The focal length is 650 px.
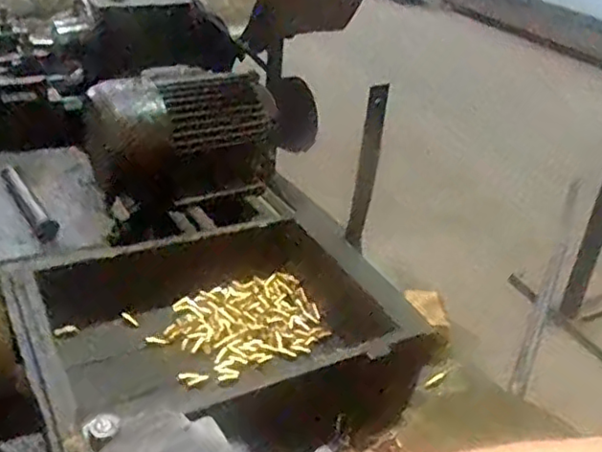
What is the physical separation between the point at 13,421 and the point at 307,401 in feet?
1.104

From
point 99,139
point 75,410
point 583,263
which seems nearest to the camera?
point 75,410

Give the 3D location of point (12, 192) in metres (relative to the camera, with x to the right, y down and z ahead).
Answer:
(-0.416, -0.049, 0.952)

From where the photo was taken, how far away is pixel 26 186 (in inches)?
37.36

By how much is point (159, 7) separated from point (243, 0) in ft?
0.542

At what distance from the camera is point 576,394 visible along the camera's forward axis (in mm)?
2148

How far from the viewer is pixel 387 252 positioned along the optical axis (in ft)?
8.289

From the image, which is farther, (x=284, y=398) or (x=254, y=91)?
(x=254, y=91)

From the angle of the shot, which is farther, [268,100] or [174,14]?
[174,14]

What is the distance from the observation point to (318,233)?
120.7cm

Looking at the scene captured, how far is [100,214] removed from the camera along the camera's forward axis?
934mm

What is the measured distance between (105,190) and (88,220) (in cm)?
8.4

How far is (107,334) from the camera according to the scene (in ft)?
2.767

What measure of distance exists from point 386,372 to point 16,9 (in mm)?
2232

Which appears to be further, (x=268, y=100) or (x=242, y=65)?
(x=242, y=65)

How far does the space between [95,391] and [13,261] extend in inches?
7.53

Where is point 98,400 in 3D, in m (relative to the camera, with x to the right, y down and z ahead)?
(-0.239, 0.206, 0.771)

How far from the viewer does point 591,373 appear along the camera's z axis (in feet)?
7.128

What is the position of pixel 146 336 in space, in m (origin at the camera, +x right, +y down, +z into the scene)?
(-0.199, 0.143, 0.844)

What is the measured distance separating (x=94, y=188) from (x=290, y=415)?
1.516 feet

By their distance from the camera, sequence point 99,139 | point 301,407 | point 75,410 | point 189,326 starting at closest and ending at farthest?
1. point 75,410
2. point 301,407
3. point 189,326
4. point 99,139

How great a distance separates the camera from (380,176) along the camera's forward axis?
2675 millimetres

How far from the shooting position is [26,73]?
110.3cm
